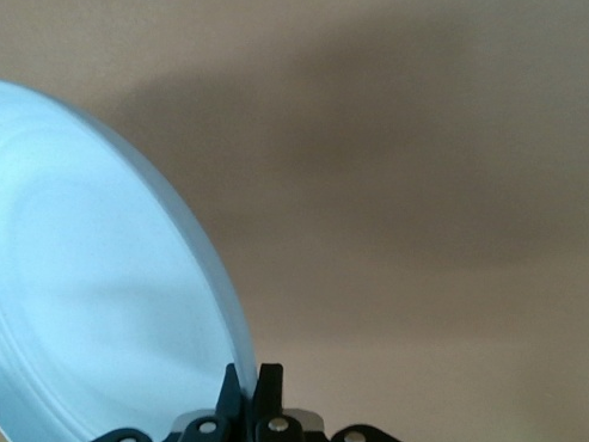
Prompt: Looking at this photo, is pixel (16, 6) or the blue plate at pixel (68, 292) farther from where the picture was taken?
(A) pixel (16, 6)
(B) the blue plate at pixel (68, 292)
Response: A

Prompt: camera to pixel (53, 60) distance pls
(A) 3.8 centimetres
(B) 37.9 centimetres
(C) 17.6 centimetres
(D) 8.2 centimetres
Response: B

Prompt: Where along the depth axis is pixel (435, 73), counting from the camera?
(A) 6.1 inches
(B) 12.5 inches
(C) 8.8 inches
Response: B

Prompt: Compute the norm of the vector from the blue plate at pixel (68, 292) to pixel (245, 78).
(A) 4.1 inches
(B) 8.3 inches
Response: B

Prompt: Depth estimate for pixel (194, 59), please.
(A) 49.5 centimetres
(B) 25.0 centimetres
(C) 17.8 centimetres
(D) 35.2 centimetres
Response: D

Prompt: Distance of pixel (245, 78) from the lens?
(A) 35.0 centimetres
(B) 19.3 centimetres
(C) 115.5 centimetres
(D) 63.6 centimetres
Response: A

